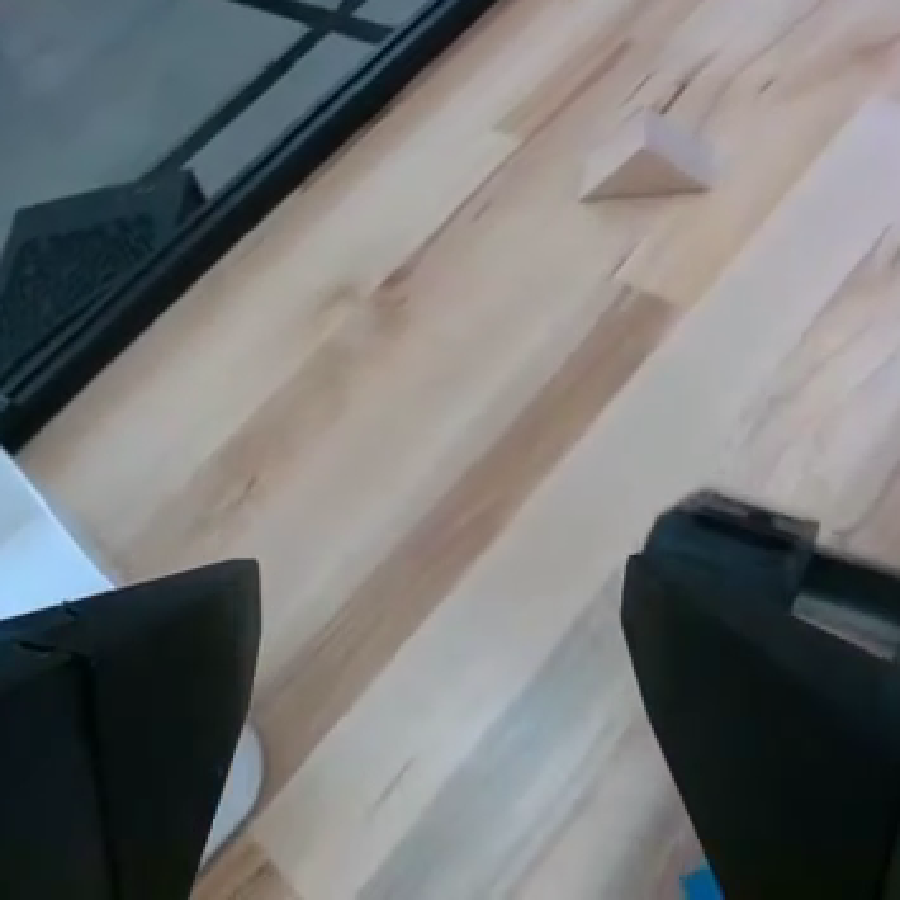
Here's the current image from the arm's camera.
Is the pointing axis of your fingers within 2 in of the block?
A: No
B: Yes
A
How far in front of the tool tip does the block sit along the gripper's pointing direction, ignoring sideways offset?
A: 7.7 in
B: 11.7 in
B
